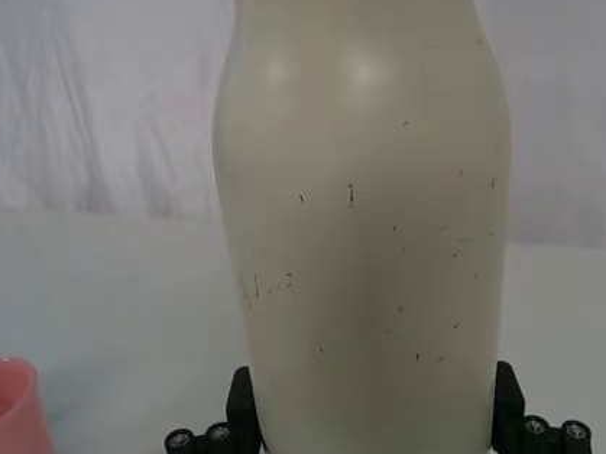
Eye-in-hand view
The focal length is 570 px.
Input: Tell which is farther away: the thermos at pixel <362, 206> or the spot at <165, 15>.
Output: the spot at <165, 15>
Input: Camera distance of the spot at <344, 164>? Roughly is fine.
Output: 102 mm
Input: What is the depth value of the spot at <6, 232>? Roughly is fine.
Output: 767 mm
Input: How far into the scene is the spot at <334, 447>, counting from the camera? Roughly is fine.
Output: 138 mm
